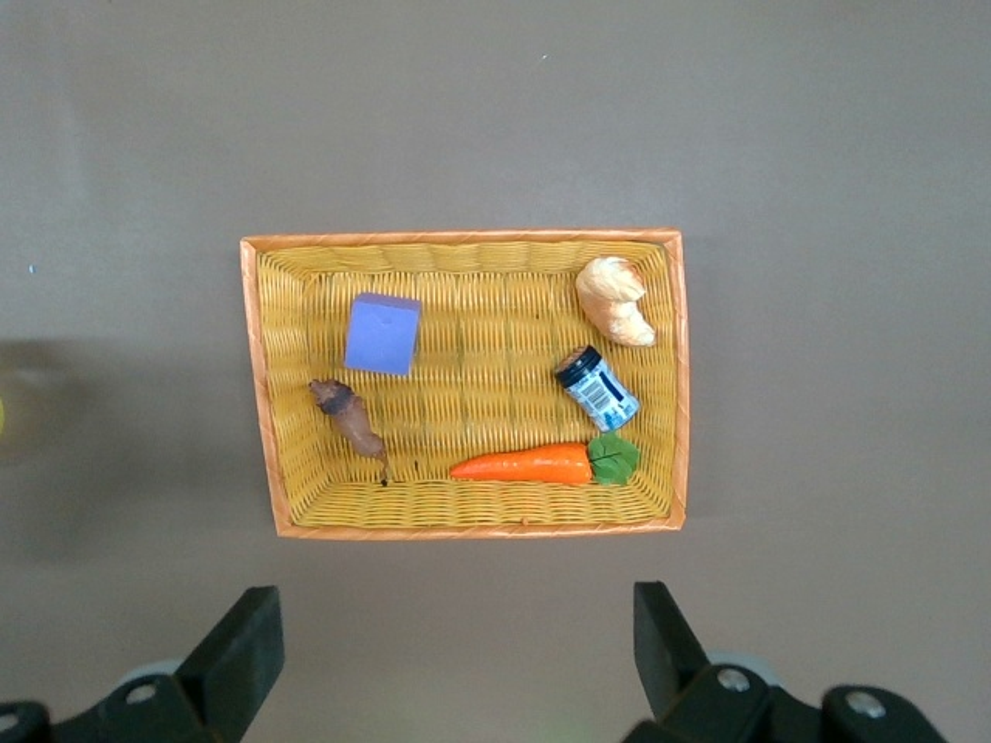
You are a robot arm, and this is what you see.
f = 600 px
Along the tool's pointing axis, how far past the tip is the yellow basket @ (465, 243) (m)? About 0.386 m
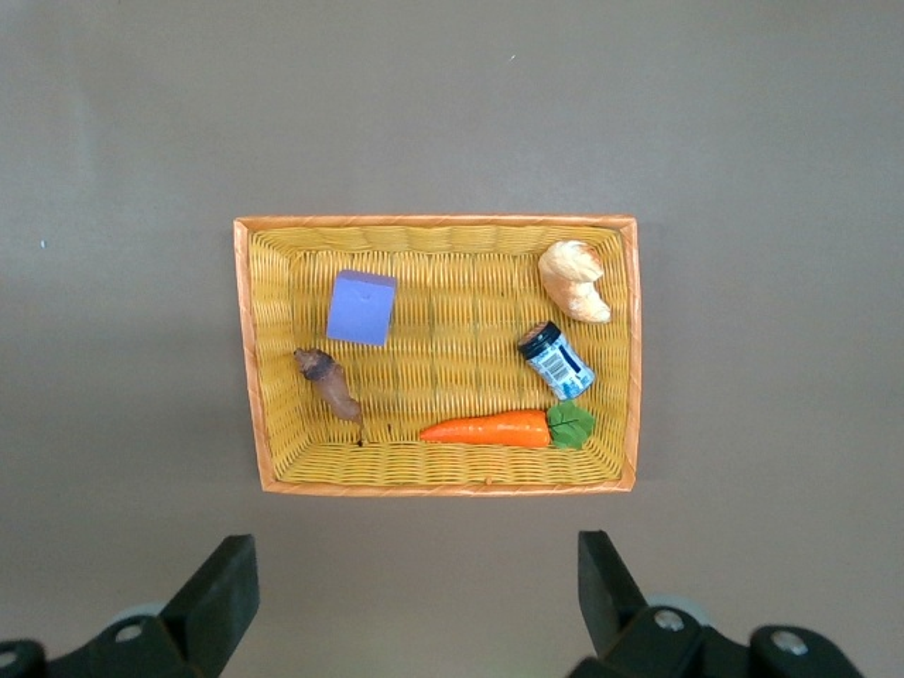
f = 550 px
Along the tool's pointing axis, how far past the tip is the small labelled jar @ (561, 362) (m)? About 0.401 m
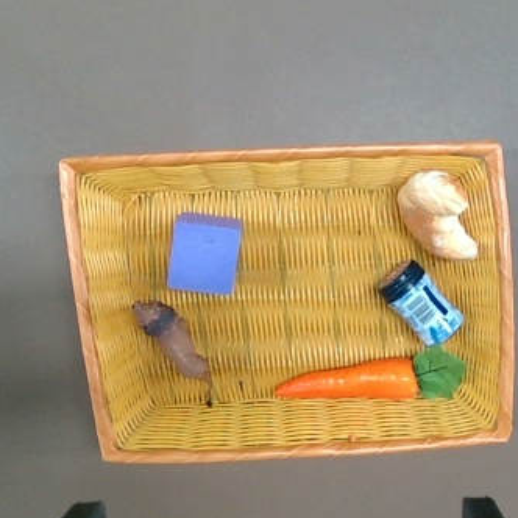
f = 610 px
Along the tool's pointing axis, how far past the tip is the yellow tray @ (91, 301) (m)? About 0.382 m
